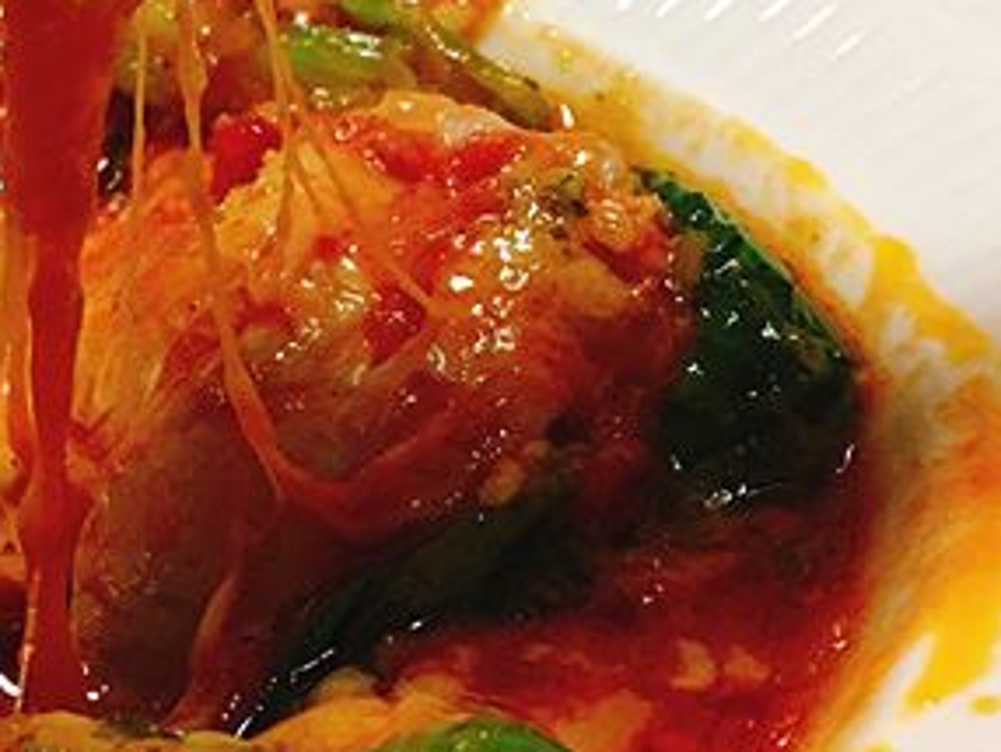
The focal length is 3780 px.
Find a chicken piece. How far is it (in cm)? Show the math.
Location: (355, 376)
Edges: (75, 592), (628, 173)
Span in pixels = √((628 − 75)² + (592 − 173)²) = 694 px
Real span ≈ 6.5 cm
Distance = focal length × real span ÷ span in pixels = 3780 × 6.5 ÷ 694 = 35.4 cm
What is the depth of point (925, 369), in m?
0.35
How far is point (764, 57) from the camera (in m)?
0.39
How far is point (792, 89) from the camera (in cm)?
38.3
